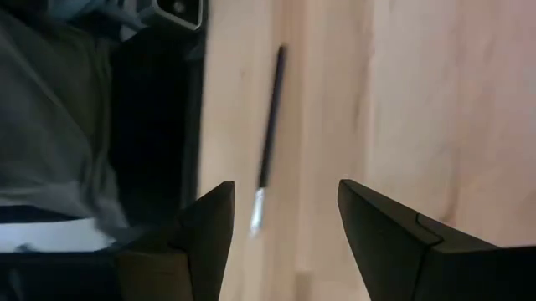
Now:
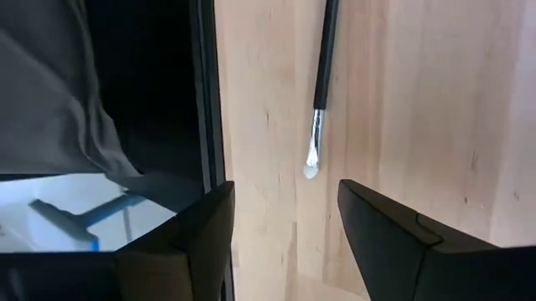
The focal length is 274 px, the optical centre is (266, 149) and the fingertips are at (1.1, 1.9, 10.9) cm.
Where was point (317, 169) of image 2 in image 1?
[258, 227]
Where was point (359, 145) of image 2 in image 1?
[286, 205]
